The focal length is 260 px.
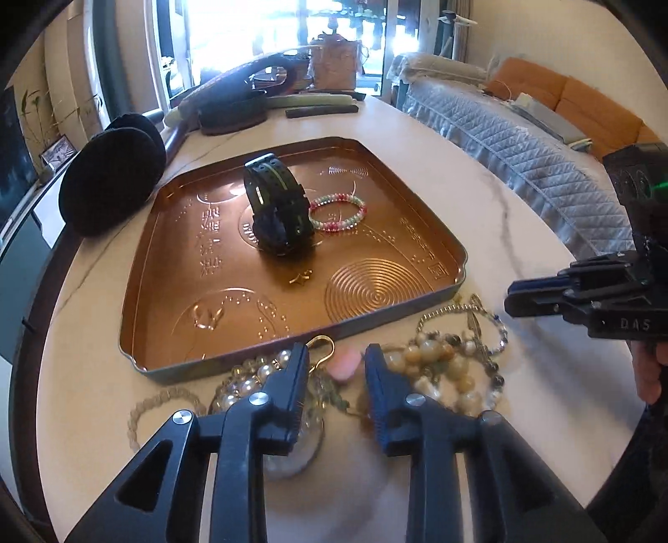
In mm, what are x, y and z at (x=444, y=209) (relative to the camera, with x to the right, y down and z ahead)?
(111, -74, 236)

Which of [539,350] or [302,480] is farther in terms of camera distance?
[539,350]

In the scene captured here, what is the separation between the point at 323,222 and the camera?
21.6 centimetres

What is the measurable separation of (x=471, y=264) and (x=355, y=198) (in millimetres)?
120

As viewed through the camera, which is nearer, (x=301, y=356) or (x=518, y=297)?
(x=301, y=356)

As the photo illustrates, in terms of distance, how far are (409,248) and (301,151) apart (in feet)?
0.65

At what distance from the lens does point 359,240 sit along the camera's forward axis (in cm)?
20.2

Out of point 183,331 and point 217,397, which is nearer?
point 217,397

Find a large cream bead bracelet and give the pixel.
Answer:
(451, 368)

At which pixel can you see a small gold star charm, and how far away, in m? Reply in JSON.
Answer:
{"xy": [302, 278], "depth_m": 0.178}

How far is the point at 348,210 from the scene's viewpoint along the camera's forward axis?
0.23 m

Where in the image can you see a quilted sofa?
(543, 146)

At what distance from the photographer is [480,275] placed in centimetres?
18.3

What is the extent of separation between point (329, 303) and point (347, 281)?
0.85 inches

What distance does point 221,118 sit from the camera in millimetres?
363

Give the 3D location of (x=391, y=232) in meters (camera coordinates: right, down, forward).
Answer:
(0.047, -0.042, 0.209)

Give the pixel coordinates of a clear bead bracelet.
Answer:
[163,397]

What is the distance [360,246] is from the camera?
198 millimetres

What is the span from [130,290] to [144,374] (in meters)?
0.07

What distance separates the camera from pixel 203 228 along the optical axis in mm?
213

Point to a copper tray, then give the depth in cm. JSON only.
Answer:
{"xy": [418, 267], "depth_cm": 18.5}

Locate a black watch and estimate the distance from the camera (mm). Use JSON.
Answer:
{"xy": [276, 209], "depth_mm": 162}

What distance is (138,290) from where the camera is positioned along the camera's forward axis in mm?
161
